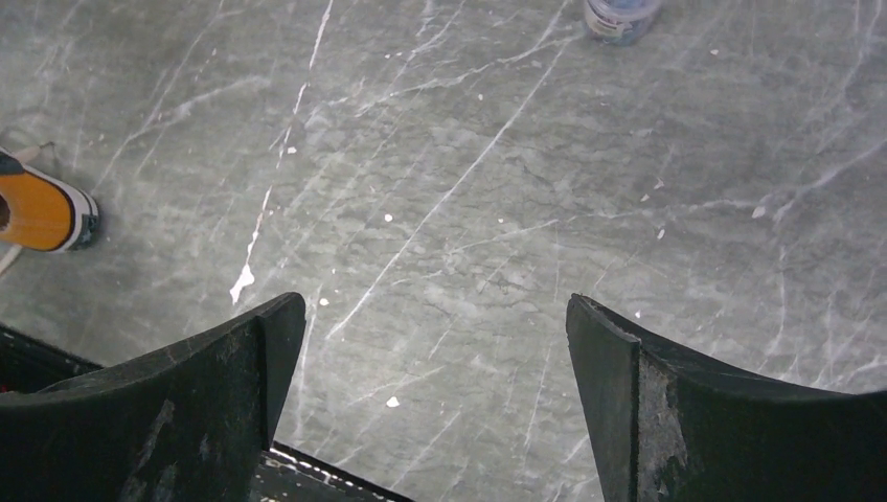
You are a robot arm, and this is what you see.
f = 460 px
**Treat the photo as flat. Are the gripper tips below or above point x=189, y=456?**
above

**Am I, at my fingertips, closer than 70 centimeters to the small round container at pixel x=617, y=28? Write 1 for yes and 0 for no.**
1

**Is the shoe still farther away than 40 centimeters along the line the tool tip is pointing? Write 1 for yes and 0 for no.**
0

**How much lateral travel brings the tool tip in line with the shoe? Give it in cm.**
35.0 centimeters to the left

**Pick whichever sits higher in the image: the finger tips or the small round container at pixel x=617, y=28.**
the small round container at pixel x=617, y=28

